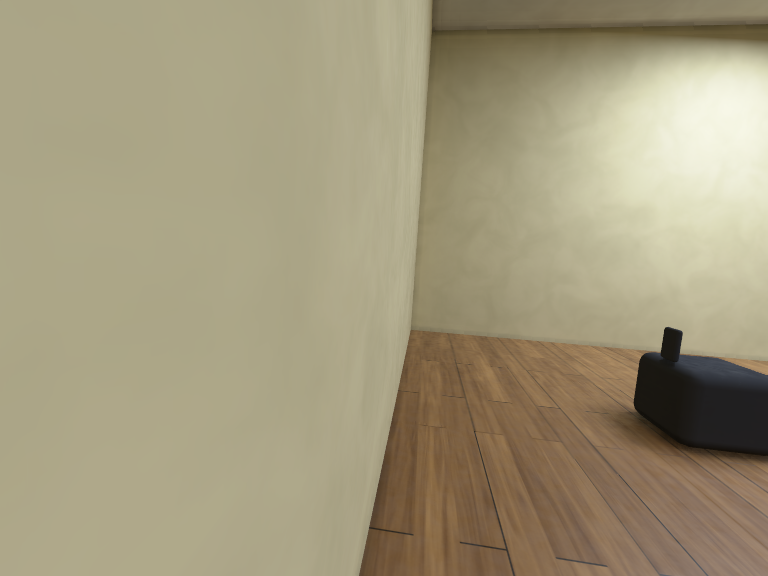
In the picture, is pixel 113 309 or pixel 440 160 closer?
pixel 113 309

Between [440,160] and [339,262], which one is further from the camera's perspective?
[440,160]

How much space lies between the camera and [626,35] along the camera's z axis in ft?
10.006

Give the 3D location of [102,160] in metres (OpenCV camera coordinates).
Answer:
(-0.092, -0.042, 0.109)

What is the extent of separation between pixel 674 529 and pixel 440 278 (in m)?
2.605

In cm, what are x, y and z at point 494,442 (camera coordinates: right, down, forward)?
(48.7, 68.1, 146.1)

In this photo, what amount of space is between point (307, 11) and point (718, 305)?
14.375 ft

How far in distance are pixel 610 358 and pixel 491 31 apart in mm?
3247

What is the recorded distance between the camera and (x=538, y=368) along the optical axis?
8.276 feet

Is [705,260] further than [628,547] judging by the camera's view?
Yes

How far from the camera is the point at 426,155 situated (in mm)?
3373

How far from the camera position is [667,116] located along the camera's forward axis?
3.070m

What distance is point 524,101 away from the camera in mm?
3211

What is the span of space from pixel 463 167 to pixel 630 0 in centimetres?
180.2

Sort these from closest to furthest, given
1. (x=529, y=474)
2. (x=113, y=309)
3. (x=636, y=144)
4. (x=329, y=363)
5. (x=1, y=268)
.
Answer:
(x=1, y=268) < (x=113, y=309) < (x=329, y=363) < (x=529, y=474) < (x=636, y=144)

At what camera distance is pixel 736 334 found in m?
3.171

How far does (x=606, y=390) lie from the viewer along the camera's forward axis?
2158mm

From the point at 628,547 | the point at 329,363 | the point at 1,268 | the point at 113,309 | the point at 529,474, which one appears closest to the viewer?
the point at 1,268

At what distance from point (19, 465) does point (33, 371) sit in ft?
0.085

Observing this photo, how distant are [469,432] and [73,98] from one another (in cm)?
167.9

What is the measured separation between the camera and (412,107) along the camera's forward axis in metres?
1.456

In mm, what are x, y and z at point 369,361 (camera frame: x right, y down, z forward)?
(-32, 163, 735)

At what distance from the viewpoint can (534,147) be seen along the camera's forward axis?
3.238 m
